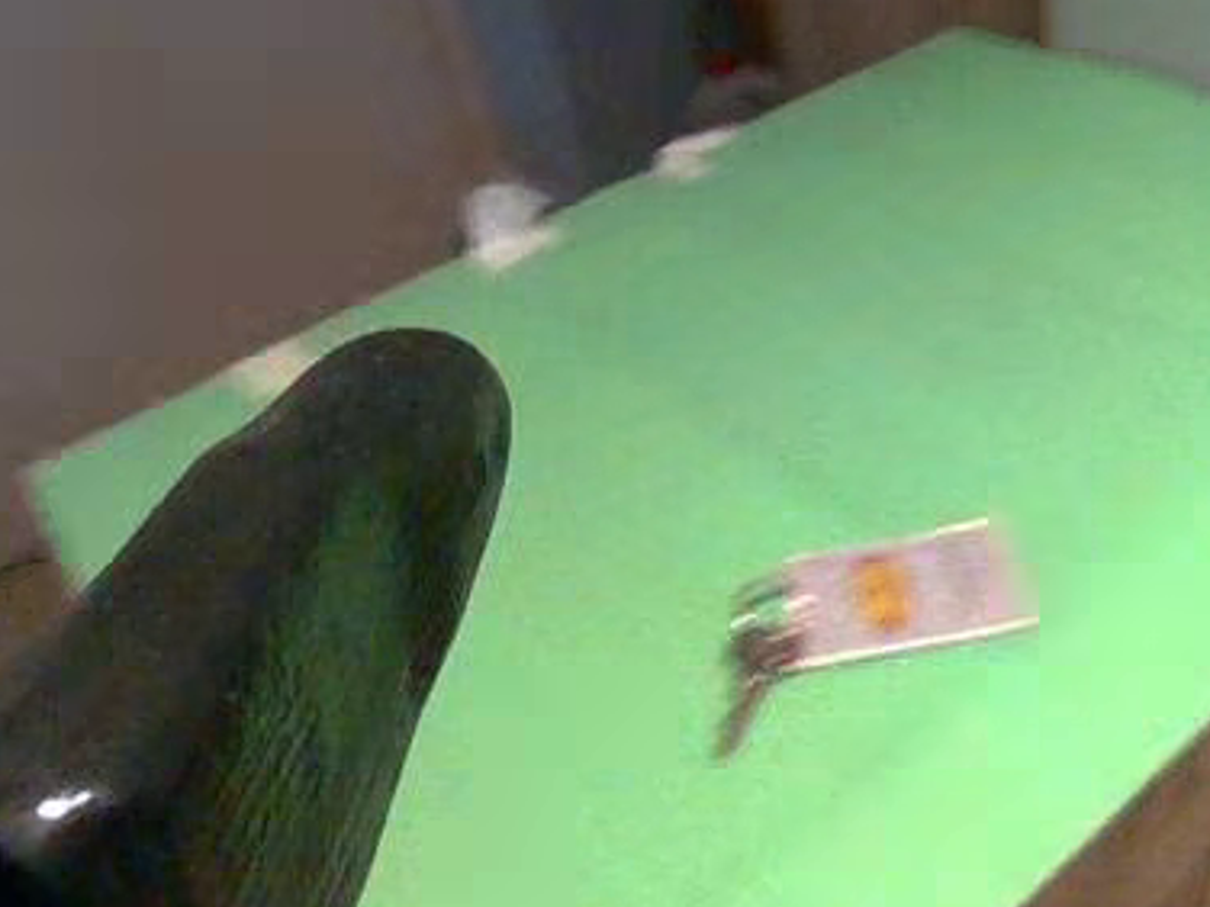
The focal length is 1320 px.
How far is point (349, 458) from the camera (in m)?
0.08
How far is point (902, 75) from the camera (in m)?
0.83
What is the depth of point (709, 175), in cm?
77.2
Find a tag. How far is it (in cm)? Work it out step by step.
Pixel: (944, 586)
Opposite edges: (787, 618), (1017, 572)
Apparent size = sqrt((1017 - 787)^2 + (618 - 572)^2) = 235 px
Real size ≈ 8.5 cm
Depth = focal length * real size / apparent size = 1320 * 8.5 / 235 = 47.7 cm
